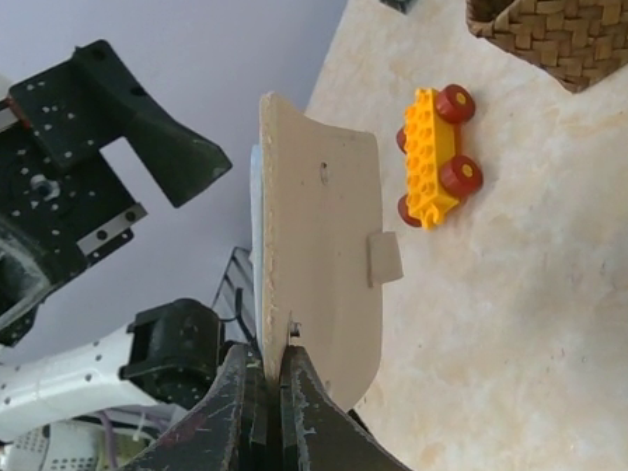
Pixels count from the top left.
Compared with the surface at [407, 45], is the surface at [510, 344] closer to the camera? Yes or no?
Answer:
yes
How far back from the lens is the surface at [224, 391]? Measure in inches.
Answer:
4.1 inches
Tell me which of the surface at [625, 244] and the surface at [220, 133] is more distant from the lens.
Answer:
the surface at [220, 133]
